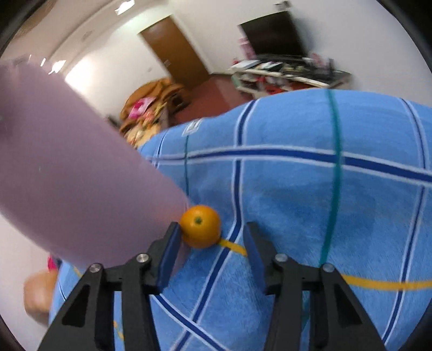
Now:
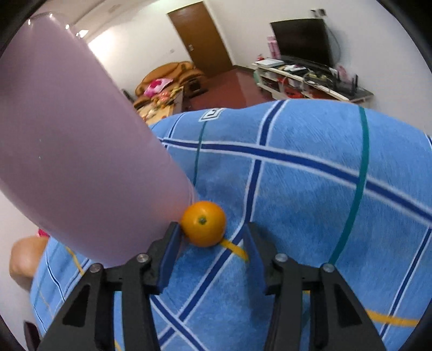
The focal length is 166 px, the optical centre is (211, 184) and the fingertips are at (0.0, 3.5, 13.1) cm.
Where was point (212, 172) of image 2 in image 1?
[201, 180]
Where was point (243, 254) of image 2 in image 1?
[241, 250]
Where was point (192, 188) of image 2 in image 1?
[186, 198]
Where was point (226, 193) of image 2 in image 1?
[217, 197]
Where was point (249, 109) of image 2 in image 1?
[225, 115]
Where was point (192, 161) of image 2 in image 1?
[182, 174]
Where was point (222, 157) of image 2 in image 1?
[208, 165]
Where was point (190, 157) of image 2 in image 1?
[180, 171]
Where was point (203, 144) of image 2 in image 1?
[189, 157]
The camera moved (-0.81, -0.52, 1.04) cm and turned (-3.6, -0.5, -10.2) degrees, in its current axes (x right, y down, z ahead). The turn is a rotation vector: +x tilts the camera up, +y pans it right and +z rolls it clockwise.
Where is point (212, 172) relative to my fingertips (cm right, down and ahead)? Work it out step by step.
Match in image 1: (201, 180)
Lens distortion: small
With the camera's turn undone = (201, 180) rotated by (3.6, 0.5, 10.2) degrees = (204, 168)
Parallax in x = 204 - 212 = -8 px, too small to triangulate
Estimated depth ≈ 15.7 cm
Right of the camera = (x - centre x) * depth / focal length = (212 - 211) * 15.7 / 166 = 0.1 cm
Down from the camera = (y - centre y) * depth / focal length = (172 - 184) * 15.7 / 166 = -1.1 cm
Offset = (right, down, depth) - fingertips = (0.1, -1.1, 15.7) - (0.0, 3.5, 13.1) = (0.1, -4.6, 2.6) cm
Between the fingers? no
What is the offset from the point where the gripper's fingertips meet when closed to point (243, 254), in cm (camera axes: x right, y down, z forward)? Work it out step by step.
Match in image 1: (241, 250)
Lens distortion: too large to triangulate
Estimated depth ≈ 11.3 cm
Right of the camera ≈ 2.4 cm
Down from the camera ≈ 5.1 cm
Offset = (right, down, depth) - fingertips = (2.4, 5.1, 11.3) - (0.0, 3.5, 13.1) = (2.4, 1.6, -1.8) cm
Between the fingers? maybe
